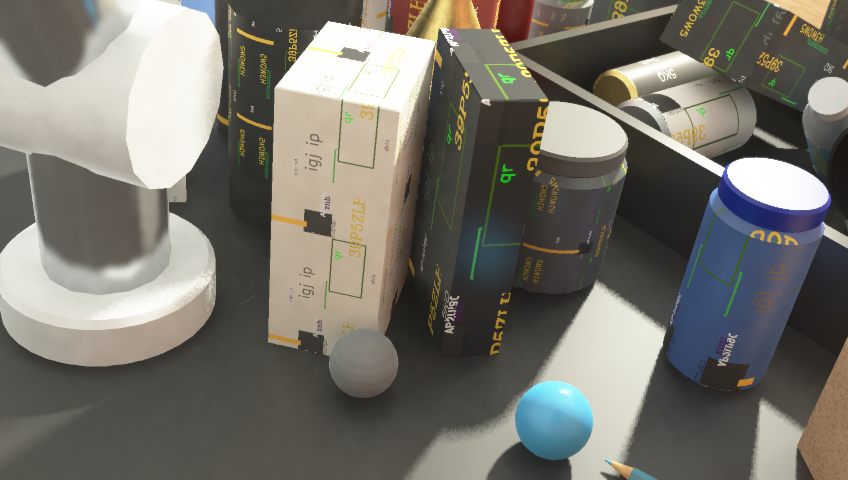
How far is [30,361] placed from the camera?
55.8 cm

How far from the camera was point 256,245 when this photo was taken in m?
0.676

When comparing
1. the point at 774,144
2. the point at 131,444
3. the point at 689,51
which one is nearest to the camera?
the point at 131,444

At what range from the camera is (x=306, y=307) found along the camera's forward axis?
57.2 cm

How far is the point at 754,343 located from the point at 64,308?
1.314 feet

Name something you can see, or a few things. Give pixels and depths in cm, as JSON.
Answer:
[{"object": "ball", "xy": [363, 363], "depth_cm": 53.9}]

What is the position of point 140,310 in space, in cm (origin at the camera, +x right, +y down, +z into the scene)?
(-16.2, 4.0, 55.2)

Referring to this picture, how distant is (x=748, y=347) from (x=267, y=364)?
287 mm

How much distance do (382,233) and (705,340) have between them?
8.22 inches

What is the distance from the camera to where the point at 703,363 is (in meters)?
0.590

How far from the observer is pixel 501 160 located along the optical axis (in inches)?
20.60

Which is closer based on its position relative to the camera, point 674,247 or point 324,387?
point 324,387

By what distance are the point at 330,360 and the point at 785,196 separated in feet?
0.888

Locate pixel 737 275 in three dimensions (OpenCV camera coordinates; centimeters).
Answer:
(17.9, 2.0, 55.2)

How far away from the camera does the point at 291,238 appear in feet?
1.794

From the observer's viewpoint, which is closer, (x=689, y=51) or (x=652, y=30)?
(x=689, y=51)

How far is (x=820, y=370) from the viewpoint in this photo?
2.071 feet

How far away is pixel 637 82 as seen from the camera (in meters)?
0.851
